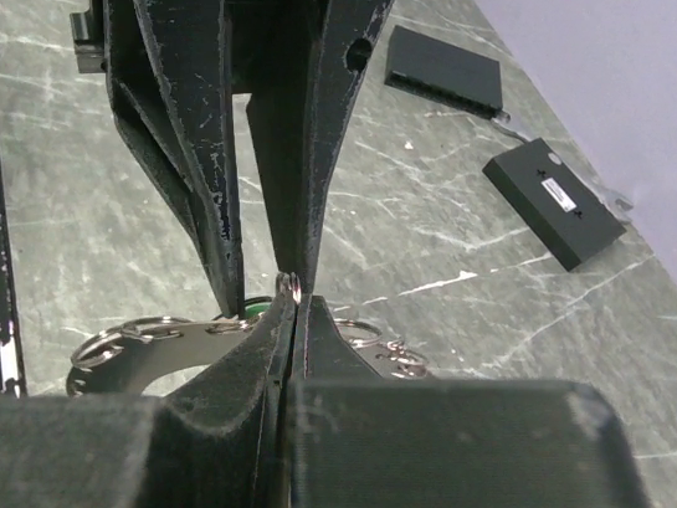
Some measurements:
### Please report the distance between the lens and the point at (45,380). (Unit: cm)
roughly 40.2 centimetres

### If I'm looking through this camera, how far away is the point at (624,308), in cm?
roughly 62.4 centimetres

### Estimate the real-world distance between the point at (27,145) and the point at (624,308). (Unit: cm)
roughly 65.4 centimetres

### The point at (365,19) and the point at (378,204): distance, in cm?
roughly 46.1 centimetres

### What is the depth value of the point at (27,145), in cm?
roughly 49.7 centimetres

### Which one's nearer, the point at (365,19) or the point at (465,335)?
the point at (365,19)

